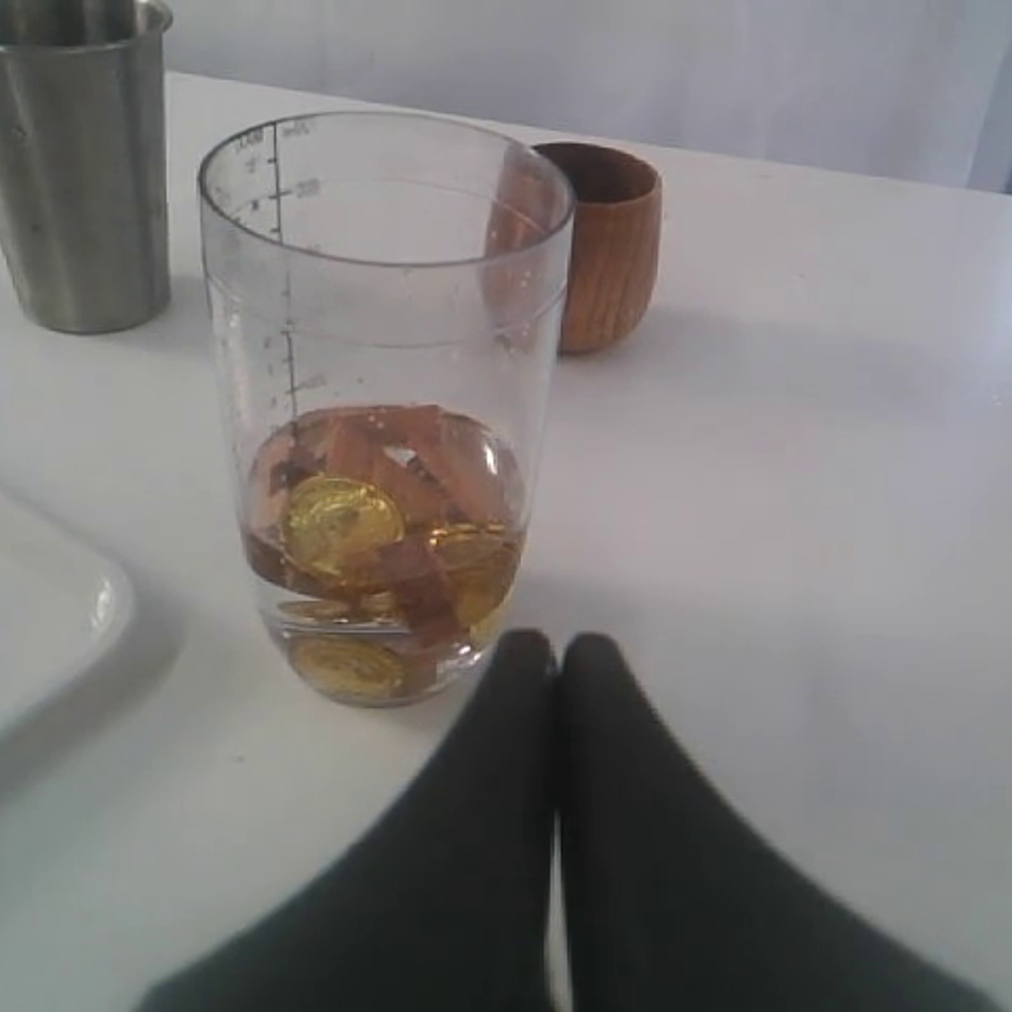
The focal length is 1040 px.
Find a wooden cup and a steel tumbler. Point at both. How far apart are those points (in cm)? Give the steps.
Wooden cup: pixel (601, 241), depth ~ 42.9 cm
Steel tumbler: pixel (62, 159), depth ~ 40.1 cm
Offset in the image plane ~ 20.9 cm
Depth offset = 42.9 - 40.1 = 2.8 cm
Total distance = sqrt(offset in the image plane**2 + depth offset**2) = sqrt(20.9**2 + 2.8**2) = 21.1 cm
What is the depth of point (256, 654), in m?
0.32
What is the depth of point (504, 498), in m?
0.28
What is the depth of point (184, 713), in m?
0.30
